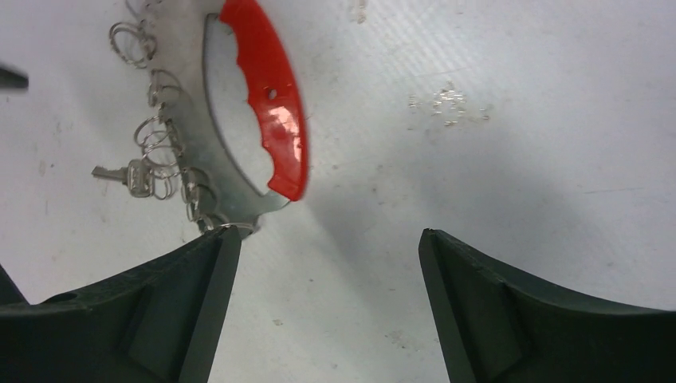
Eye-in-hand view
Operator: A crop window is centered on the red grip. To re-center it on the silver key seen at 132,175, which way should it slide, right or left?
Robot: Left.
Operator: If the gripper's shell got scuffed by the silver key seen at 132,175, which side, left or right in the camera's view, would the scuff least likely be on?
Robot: Right.
